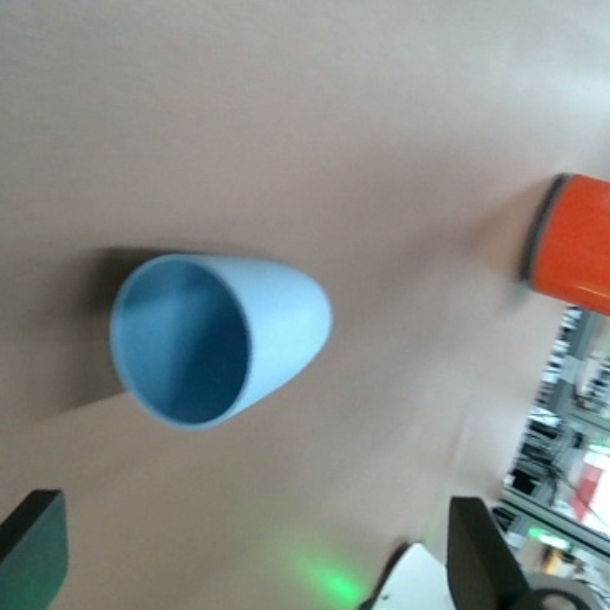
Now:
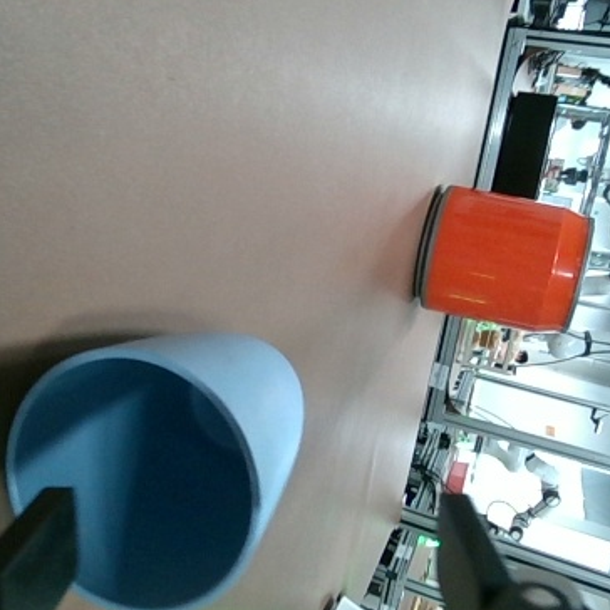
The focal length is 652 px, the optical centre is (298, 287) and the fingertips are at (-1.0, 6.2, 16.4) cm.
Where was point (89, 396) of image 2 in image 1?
[172, 280]
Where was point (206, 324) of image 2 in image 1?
[272, 258]
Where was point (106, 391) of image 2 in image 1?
[182, 280]
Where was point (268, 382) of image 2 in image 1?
[296, 305]
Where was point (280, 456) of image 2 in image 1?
[284, 357]
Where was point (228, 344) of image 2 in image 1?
[274, 270]
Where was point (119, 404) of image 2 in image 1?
[191, 290]
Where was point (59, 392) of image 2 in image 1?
[151, 273]
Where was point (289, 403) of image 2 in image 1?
[311, 325]
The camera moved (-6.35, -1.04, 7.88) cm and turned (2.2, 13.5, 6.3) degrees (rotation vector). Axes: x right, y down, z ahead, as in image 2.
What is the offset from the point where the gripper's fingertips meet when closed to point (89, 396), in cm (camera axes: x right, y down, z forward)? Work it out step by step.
In image 1: (172, 280)
Lens distortion: small
Corrected for the turn = (172, 280) rotated by (-2.2, -13.5, -6.3) degrees = (3, 329)
Shift in x = 3 - 89 = -86 px
Pixels from centre = 3 - 298 = -295 px
Depth = (focal length * move right - pixels from centre * move ahead) / shift = (652 * (-6.35) - (-295) * 7.88) / (-86) = (-4140.2 - (-2324.6)) / (-86) = -1815.6 / (-86) = 21.1 cm
Right of the camera = (x - centre x) * depth / focal length = (89 - 298) * 21.1 / 652 = -6.8 cm
Down from the camera = (y - centre y) * depth / focal length = (396 - 287) * 21.1 / 652 = 3.5 cm
Offset = (right, down, depth) - fingertips = (-6.8, 3.5, 21.1) - (-1.0, 6.2, 16.4) = (-5.8, -2.7, 4.7) cm
If I closed now, would that point be between the fingertips? no
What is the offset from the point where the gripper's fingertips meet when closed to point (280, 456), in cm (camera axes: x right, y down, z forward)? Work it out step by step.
In image 1: (284, 357)
Lens distortion: small
Corrected for the turn = (284, 357) rotated by (-2.2, -13.5, -6.3) degrees = (136, 395)
Shift in x = 136 - 280 = -144 px
Pixels from centre = 136 - 298 = -162 px
Depth = (focal length * move right - pixels from centre * move ahead) / shift = (652 * (-6.35) - (-162) * 7.88) / (-144) = (-4140.2 - (-1276.56)) / (-144) = -2863.64 / (-144) = 19.9 cm
Right of the camera = (x - centre x) * depth / focal length = (280 - 298) * 19.9 / 652 = -0.5 cm
Down from the camera = (y - centre y) * depth / focal length = (456 - 287) * 19.9 / 652 = 5.2 cm
Offset = (right, down, depth) - fingertips = (-0.5, 5.2, 19.9) - (-1.0, 6.2, 16.4) = (0.5, -1.0, 3.5) cm
If I closed now, would that point be between the fingertips? no
